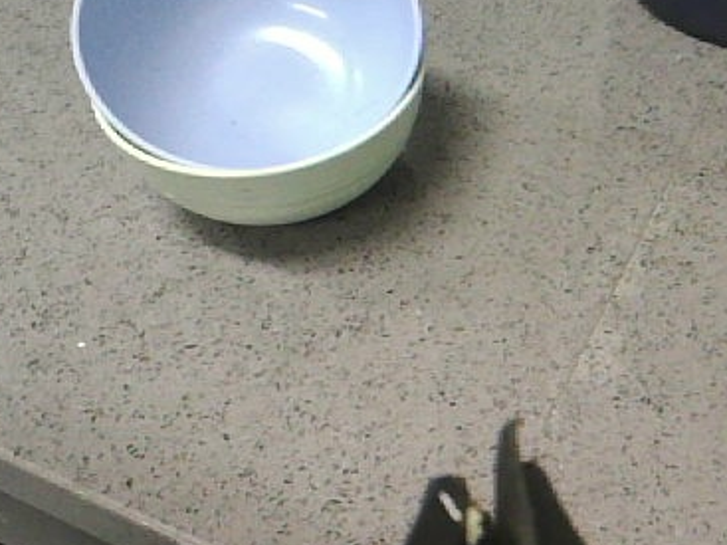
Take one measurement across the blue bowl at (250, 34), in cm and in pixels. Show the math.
Actual size ≈ 13.2 cm
Edge pixels: (72, 27), (420, 27)
Size in pixels = 420 - 72 = 348 px
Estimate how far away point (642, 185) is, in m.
0.419
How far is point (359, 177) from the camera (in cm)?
38.0
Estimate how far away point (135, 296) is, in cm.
38.9
